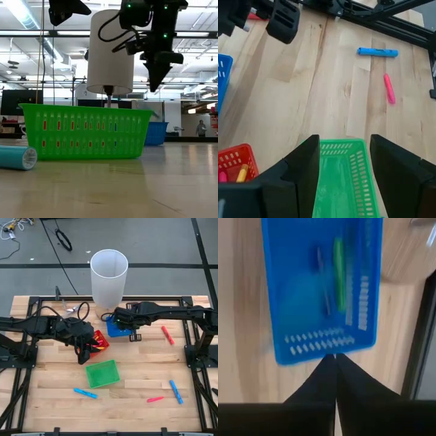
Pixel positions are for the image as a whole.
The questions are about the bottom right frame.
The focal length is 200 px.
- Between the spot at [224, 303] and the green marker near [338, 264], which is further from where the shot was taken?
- the green marker near [338, 264]
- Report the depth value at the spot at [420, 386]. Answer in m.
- 0.355 m
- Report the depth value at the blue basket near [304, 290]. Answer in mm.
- 233 mm
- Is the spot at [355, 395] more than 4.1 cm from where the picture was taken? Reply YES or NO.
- YES
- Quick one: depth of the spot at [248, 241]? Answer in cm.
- 19.5 cm
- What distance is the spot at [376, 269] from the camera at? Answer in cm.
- 20.5 cm
